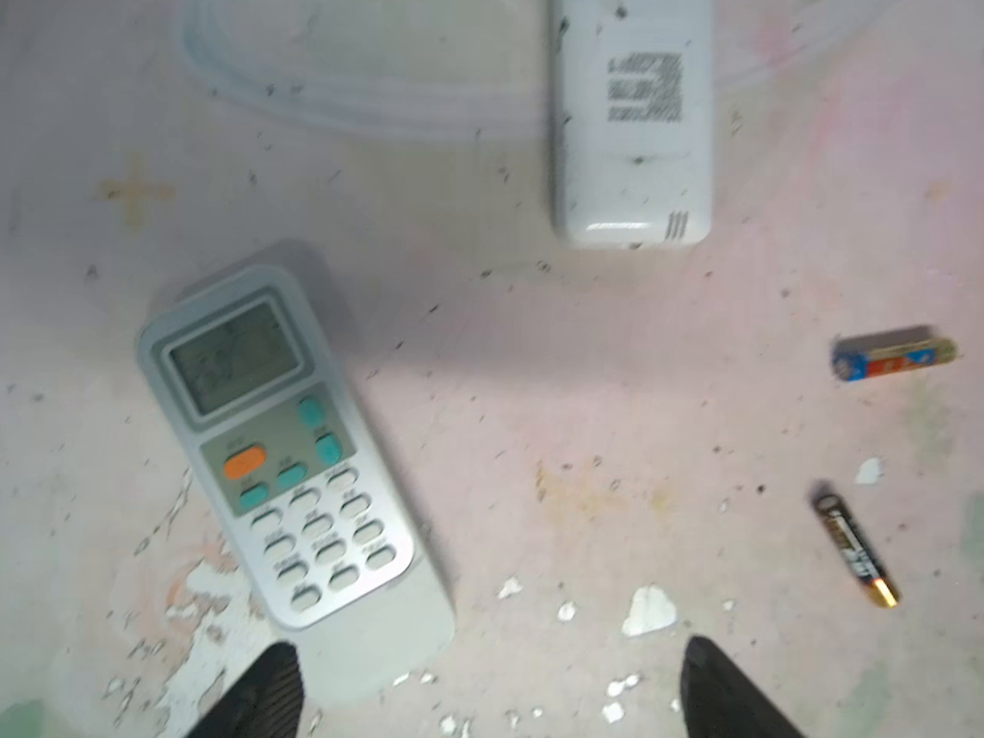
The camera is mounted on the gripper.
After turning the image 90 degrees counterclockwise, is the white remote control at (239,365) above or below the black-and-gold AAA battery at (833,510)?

below

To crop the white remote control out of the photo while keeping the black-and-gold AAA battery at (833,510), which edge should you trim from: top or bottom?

top

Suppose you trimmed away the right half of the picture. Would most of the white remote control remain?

yes

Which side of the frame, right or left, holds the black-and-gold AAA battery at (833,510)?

right

